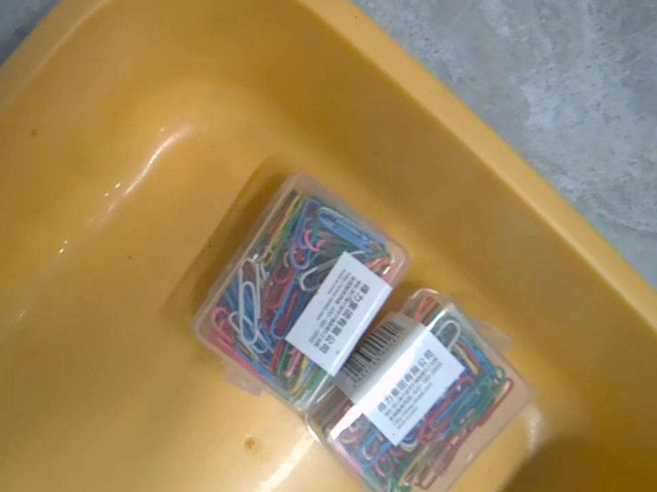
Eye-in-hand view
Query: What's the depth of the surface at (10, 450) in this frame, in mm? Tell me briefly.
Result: Looking through the camera, the surface at (10, 450) is about 156 mm away.
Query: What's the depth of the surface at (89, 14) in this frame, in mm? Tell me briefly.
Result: Looking through the camera, the surface at (89, 14) is about 101 mm away.
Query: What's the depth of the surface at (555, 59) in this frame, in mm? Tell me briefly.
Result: Looking through the camera, the surface at (555, 59) is about 211 mm away.
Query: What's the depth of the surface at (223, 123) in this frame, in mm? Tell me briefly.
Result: Looking through the camera, the surface at (223, 123) is about 174 mm away.
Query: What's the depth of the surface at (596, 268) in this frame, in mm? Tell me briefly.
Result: Looking through the camera, the surface at (596, 268) is about 135 mm away.
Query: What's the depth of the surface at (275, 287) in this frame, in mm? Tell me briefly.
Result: Looking through the camera, the surface at (275, 287) is about 169 mm away.
